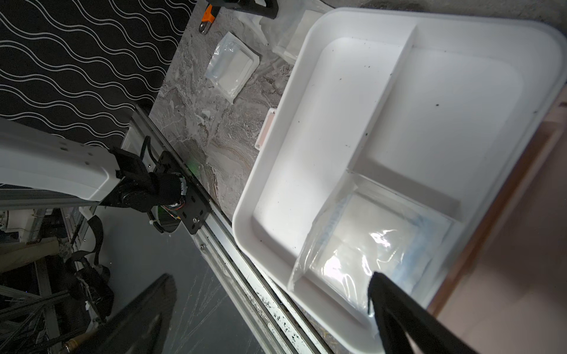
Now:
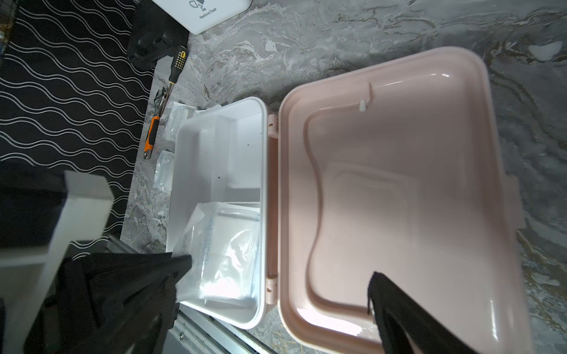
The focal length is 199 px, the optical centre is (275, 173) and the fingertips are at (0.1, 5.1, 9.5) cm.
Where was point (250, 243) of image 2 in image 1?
[395, 249]
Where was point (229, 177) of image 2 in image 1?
[375, 141]
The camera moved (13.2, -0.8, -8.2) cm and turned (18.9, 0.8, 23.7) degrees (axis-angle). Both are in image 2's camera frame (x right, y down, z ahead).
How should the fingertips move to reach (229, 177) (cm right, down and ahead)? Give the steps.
In image 1: (375, 141)
Lens distortion: small
Without the rotation = (375, 141) rotated by (-18.9, -0.8, -23.7) degrees = (361, 169)
Parallax in x = 361 − 229 = 132 px
Pixels from centre = 361 − 275 = 86 px
Depth = (focal length × move right − pixels from centre × move ahead) ÷ parallax = (199 × 13.2 − 86 × (-8.2)) ÷ 132 = (2626.8 − (-705.2)) ÷ 132 = 3332 ÷ 132 = 25.2 cm
Right of the camera = (x − centre x) × depth ÷ focal length = (229 − 275) × 25.2 ÷ 199 = -5.8 cm
Down from the camera = (y − centre y) × depth ÷ focal length = (177 − 173) × 25.2 ÷ 199 = 0.5 cm
From the fingertips = (right, down, depth) − fingertips = (-5.8, 0.5, 25.2) − (0.1, 5.1, 9.5) = (-5.9, -4.6, 15.7) cm
Between the fingers? no
